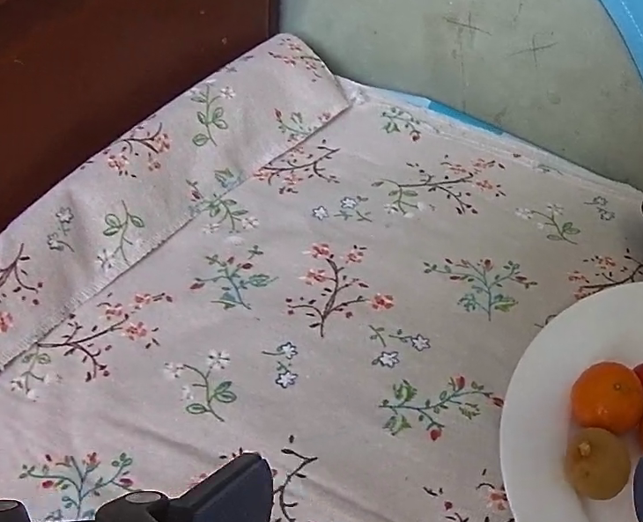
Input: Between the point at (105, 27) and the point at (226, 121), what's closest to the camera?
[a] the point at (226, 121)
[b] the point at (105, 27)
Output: b
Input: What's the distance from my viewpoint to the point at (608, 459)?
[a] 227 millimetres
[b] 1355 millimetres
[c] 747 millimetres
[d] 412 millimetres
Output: a
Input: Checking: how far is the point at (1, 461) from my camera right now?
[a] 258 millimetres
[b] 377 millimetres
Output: a
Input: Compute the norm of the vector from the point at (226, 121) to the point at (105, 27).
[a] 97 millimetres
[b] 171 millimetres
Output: a
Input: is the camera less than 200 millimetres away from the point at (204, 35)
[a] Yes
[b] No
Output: b
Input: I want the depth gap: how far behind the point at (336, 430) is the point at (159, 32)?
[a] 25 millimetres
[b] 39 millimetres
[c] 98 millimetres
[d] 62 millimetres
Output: c
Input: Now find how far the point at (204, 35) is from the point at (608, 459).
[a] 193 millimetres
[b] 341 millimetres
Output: b
